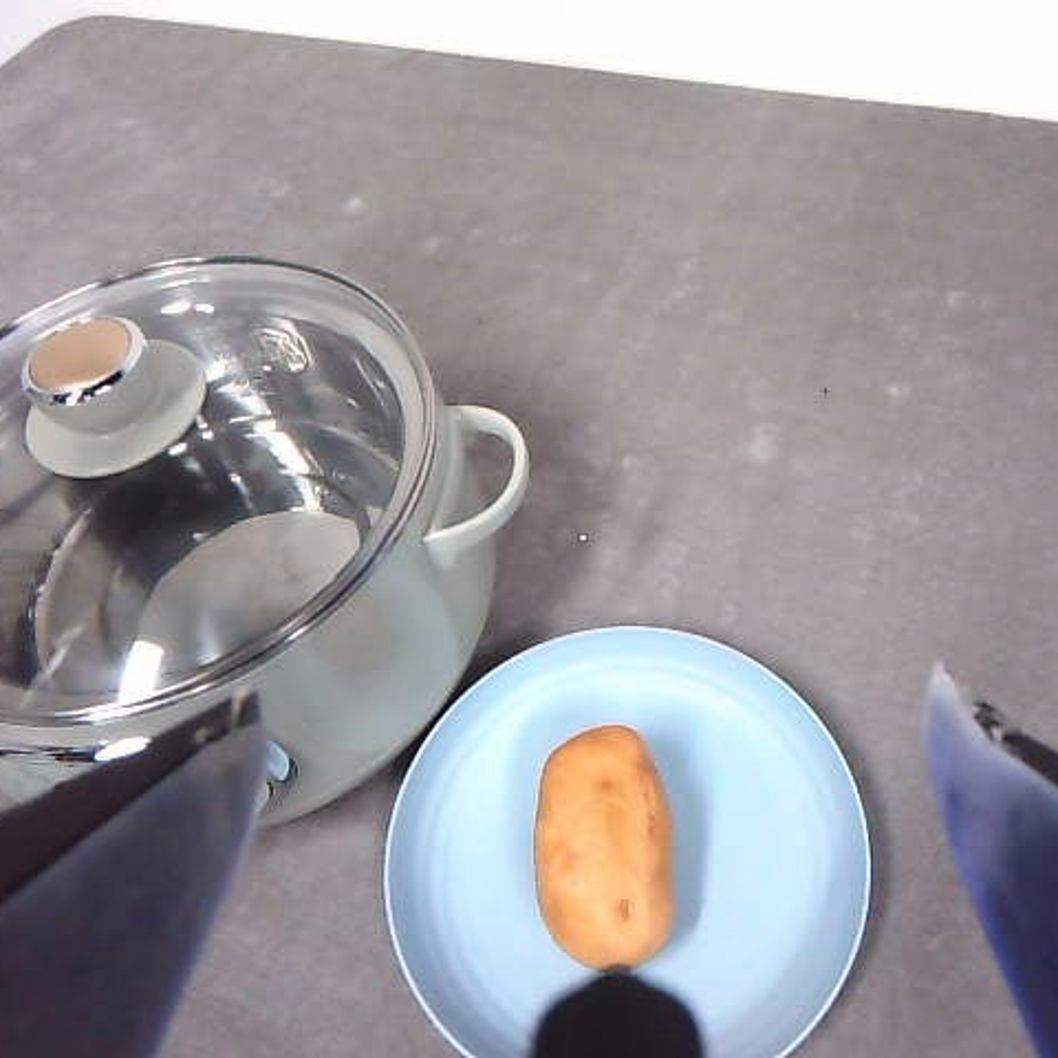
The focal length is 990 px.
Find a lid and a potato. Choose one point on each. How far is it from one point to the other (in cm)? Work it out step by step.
Lid: at (150, 538), depth ≈ 50.4 cm
Potato: at (600, 816), depth ≈ 38.5 cm
Gap in the image plane ≈ 25.1 cm
Depth gap = 50.4 − 38.5 = 11.9 cm
Total distance = √(gap in the image plane² + depth gap²) = √(25.1² + 11.9²) = 27.8 cm
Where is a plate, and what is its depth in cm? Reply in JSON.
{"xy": [757, 937], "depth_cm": 7.2}
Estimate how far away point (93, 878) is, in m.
0.074
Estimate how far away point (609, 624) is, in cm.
49.8
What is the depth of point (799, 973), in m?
0.063
